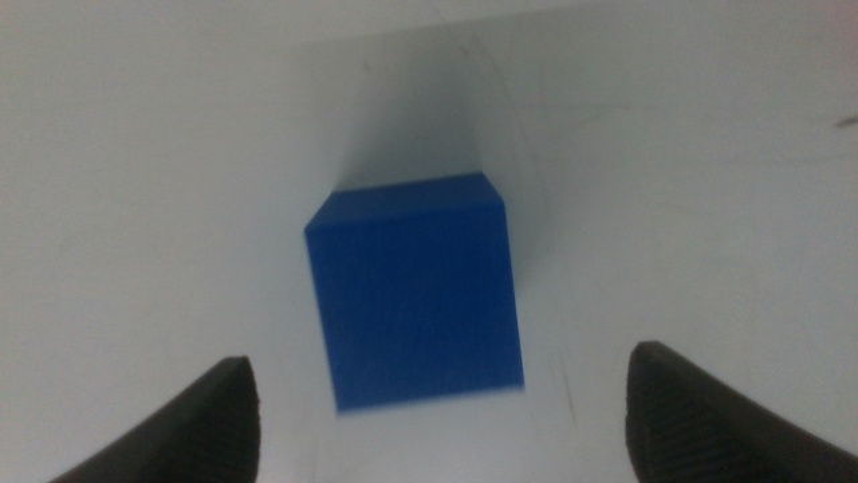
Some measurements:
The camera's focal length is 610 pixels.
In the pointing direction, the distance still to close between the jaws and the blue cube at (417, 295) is 3 centimeters.
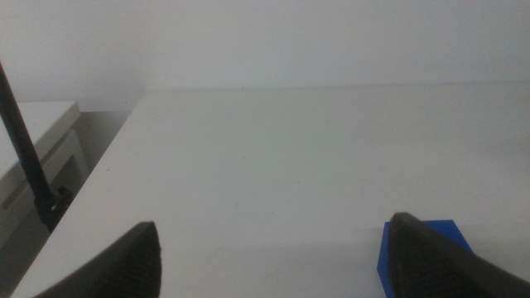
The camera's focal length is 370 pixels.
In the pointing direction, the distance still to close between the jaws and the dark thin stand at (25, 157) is 28 centimeters.
